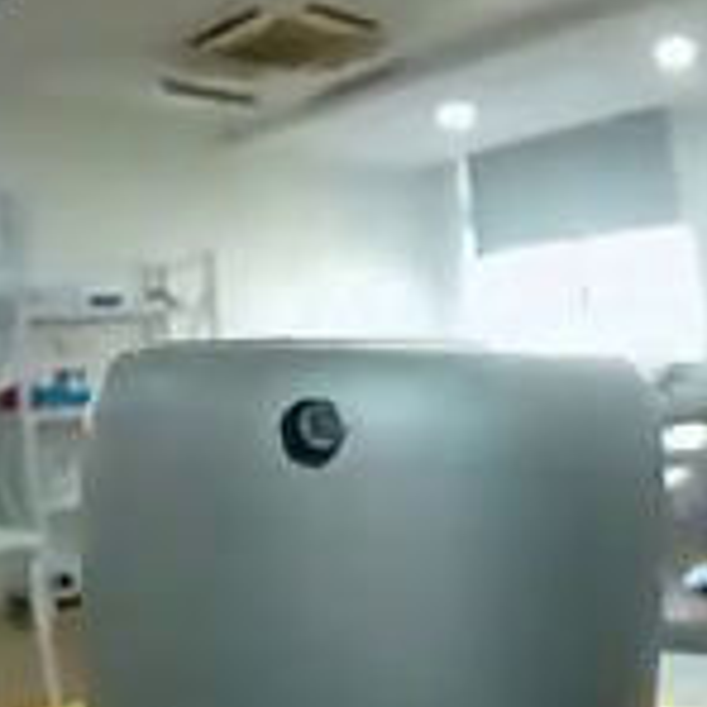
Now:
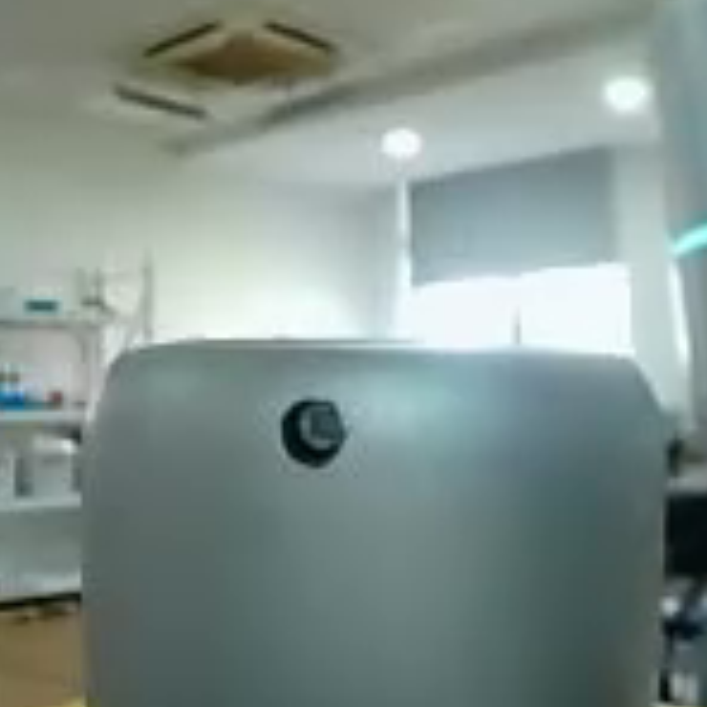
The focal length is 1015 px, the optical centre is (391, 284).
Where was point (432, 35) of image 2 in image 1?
[476, 7]
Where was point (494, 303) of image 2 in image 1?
[561, 270]
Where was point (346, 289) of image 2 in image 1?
[409, 265]
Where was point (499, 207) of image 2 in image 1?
[559, 175]
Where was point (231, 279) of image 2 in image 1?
[293, 262]
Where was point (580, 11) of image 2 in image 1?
out of view
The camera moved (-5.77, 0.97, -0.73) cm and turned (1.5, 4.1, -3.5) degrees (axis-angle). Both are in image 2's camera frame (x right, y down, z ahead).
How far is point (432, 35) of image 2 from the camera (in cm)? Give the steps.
Match in image 1: (476, 7)
Lens distortion: too large to triangulate
Depth: about 452.6 cm
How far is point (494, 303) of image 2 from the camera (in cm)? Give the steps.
Match in image 1: (561, 270)
Lens distortion: small
Corrected for the turn = (561, 270) rotated by (-1.5, -4.1, 3.5) degrees = (487, 305)
Disparity in x = 487 - 494 = -7 px, too small to triangulate
Depth: about 590.3 cm
